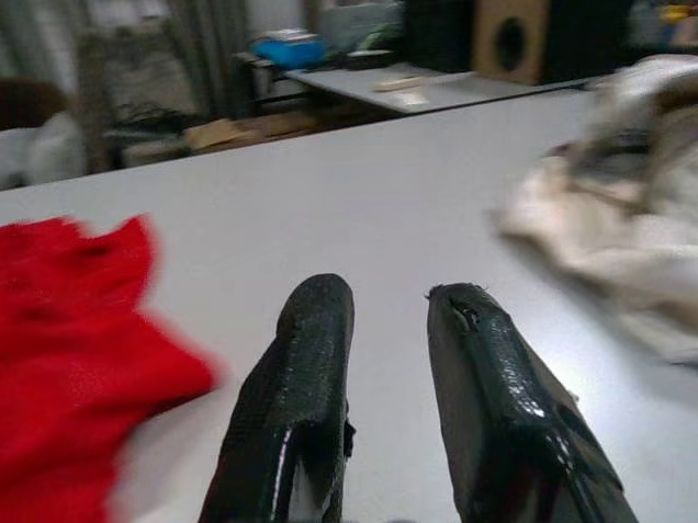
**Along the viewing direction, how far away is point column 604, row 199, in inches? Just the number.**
15

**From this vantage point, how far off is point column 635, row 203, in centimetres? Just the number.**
35

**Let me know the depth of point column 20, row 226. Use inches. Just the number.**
17

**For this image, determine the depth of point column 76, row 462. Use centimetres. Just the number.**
19

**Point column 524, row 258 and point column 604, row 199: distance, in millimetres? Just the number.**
91

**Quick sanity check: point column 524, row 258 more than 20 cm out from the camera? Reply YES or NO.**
YES.

